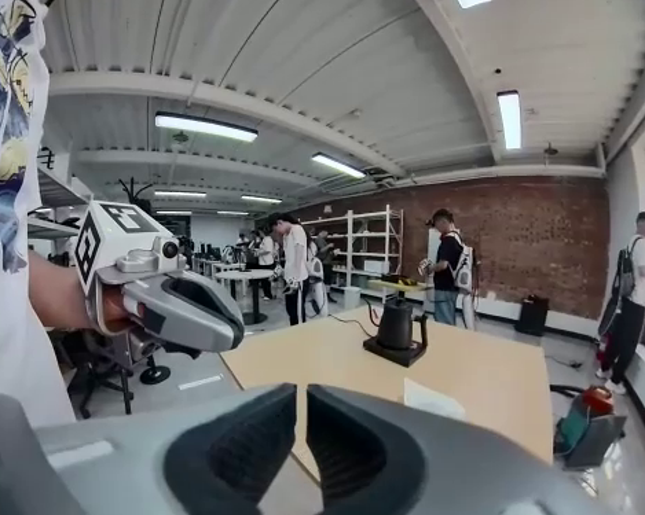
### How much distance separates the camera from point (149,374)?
~128.8 cm

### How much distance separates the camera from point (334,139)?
~288.2 cm

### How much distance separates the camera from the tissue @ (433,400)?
~31.9 cm

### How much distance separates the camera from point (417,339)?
~81.4 cm

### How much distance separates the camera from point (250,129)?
~216.2 cm

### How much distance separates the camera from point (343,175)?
~454.6 cm

